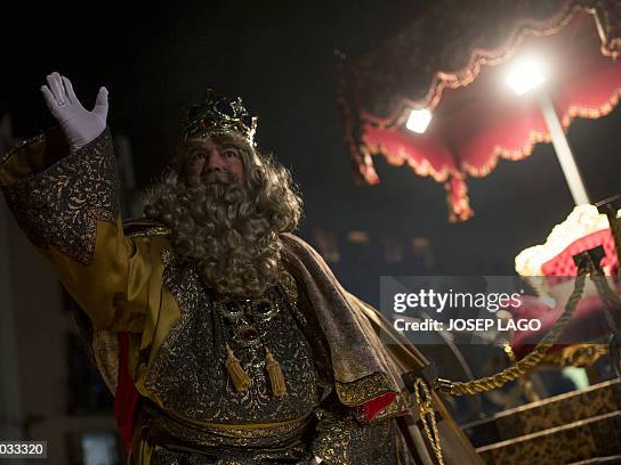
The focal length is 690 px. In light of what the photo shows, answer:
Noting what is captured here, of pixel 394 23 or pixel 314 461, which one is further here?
pixel 394 23

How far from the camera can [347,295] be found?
7.72ft

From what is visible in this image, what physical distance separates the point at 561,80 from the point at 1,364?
5.27 meters

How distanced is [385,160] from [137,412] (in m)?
5.20

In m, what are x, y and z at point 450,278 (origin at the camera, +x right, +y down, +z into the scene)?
(0.76, 0.25, 3.72)

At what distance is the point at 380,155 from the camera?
23.0ft

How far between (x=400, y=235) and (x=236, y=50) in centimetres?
305

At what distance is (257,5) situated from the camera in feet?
15.8

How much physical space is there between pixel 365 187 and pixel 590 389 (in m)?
3.50

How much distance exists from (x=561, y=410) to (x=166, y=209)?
224 cm

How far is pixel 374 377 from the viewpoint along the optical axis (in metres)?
1.98

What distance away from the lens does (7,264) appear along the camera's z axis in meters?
6.19

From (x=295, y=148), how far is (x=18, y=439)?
3174mm

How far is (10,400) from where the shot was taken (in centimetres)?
539

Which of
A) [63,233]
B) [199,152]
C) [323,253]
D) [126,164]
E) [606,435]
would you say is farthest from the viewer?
[323,253]

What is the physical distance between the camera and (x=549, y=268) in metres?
4.12

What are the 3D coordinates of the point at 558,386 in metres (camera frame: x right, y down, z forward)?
(2.30, 1.44, 6.34)

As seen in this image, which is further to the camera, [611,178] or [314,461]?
[611,178]

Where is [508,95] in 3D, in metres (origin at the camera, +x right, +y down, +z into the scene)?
(1.82, -1.26, 6.28)

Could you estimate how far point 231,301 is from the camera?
2090 millimetres

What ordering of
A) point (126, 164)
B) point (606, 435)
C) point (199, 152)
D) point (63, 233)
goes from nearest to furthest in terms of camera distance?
point (63, 233)
point (199, 152)
point (606, 435)
point (126, 164)

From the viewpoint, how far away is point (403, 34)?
565 centimetres

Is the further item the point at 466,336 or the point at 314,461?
the point at 466,336
